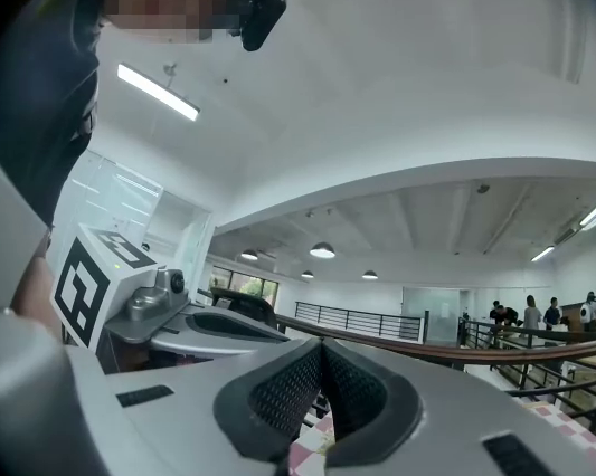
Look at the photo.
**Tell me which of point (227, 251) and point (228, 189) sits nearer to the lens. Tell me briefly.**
Closer: point (228, 189)

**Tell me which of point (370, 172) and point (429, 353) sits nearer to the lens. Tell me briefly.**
Closer: point (429, 353)

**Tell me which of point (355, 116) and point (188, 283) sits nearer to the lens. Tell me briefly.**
Closer: point (355, 116)

